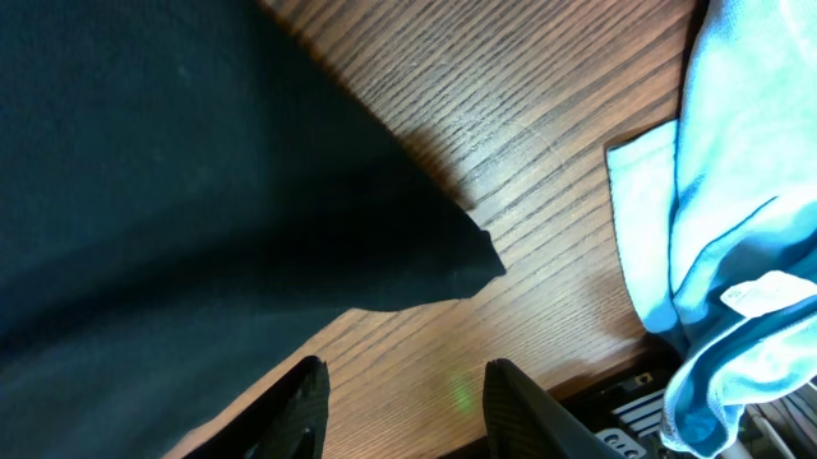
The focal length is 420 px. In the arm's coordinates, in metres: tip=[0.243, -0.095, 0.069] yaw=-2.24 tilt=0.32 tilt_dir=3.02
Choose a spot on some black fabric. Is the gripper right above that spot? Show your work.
Black fabric: at (222, 212)
Spot straight below the gripper: (373, 199)
Gap right in the image ≈ -0.052 m
Gap up in the image ≈ 0.001 m
Image right, in the arm's axes = (cos(yaw), sin(yaw)) = (cos(-2.24), sin(-2.24)) = (-0.620, -0.784)
Image up, in the arm's axes = (-sin(yaw), cos(yaw)) = (0.784, -0.620)
Move = gap right × image right + gap up × image up = -0.052 × (-0.620, -0.784) + 0.001 × (0.784, -0.620) = (0.033, 0.040) m
Goal = tip + move = (0.243, -0.095) + (0.033, 0.040) = (0.276, -0.055) m
Distance to move = √(0.033² + 0.040²) = 0.052 m
Lined up (within 0.02 m)? 0.052 ≥ 0.02, so no
